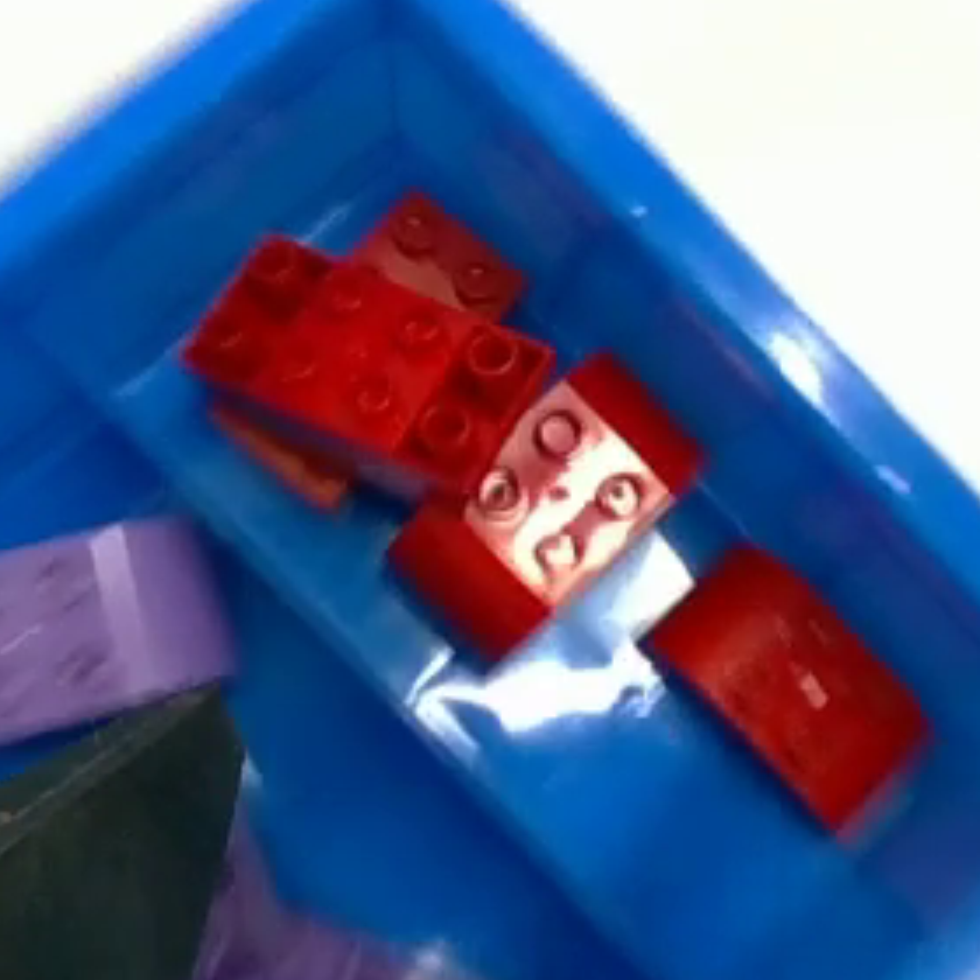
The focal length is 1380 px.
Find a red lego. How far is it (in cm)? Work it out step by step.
Position in the image: (757, 645)
Edge pixels: (697, 587), (892, 778)
Size in the image = √((892 - 697)² + (778 - 587)²) = 273 px
Real size ≈ 5.6 cm
Depth = focal length · real size / size in the image = 1380 · 5.6 / 273 = 28.3 cm
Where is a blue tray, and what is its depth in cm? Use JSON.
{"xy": [540, 813], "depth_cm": 28.6}
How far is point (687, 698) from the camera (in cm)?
29.5
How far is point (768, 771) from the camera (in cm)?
29.5
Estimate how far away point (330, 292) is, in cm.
24.9
